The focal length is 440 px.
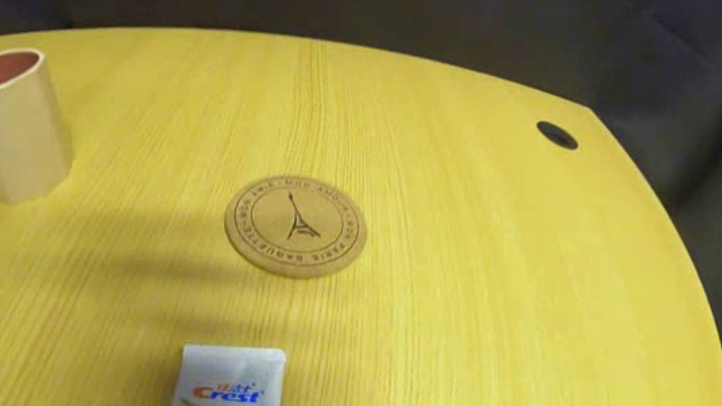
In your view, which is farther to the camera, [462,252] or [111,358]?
[462,252]

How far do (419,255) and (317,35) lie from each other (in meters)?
0.384

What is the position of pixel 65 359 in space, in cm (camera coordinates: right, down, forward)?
(-14.1, 8.8, 16.5)

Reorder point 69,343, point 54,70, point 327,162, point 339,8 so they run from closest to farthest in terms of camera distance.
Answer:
point 69,343 → point 327,162 → point 54,70 → point 339,8

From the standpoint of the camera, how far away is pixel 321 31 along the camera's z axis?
0.522 metres

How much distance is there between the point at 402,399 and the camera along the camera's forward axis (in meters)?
0.201

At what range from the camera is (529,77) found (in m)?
0.560

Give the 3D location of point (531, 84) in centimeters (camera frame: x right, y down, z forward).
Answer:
(25.5, -19.0, 57.0)

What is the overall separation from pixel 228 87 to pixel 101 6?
0.880ft

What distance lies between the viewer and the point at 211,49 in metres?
0.466

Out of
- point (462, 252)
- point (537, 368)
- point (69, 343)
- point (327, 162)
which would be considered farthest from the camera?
point (327, 162)

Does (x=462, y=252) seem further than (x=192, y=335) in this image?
Yes

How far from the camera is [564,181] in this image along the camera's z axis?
0.404 meters

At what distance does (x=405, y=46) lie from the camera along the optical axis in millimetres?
539

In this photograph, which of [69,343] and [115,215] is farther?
[115,215]

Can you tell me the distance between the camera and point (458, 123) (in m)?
0.435

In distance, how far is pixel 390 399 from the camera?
0.655ft

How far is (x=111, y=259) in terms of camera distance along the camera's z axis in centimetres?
21.9

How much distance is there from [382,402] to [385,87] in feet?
1.193

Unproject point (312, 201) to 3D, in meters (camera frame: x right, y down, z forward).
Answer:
(-0.033, -0.001, 0.295)

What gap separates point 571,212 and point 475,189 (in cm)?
10.3

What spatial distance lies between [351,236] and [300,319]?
0.076 meters

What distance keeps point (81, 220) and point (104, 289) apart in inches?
2.56
